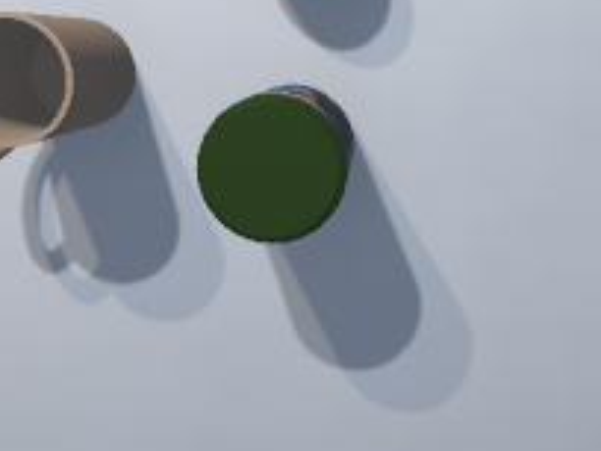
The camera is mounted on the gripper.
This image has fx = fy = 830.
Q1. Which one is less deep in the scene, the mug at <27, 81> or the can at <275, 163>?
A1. The can.

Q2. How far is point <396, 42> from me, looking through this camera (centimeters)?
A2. 49.1 centimeters.

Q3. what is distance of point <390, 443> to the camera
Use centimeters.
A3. 54.7 centimeters.

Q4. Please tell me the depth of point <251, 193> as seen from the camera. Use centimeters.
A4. 40.7 centimeters.

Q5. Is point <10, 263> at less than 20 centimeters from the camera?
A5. No.

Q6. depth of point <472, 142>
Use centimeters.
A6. 50.0 centimeters.

